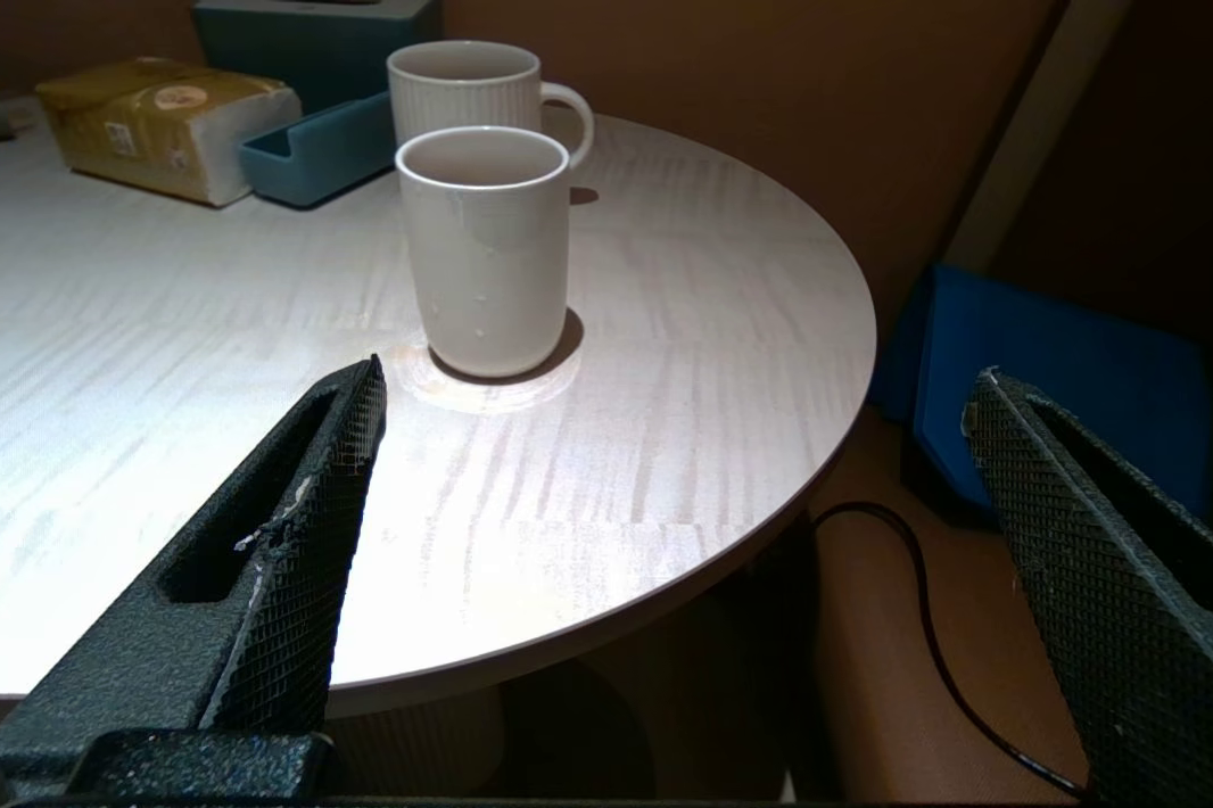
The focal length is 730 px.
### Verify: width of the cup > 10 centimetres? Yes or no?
No.

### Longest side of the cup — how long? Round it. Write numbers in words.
Eleven centimetres.

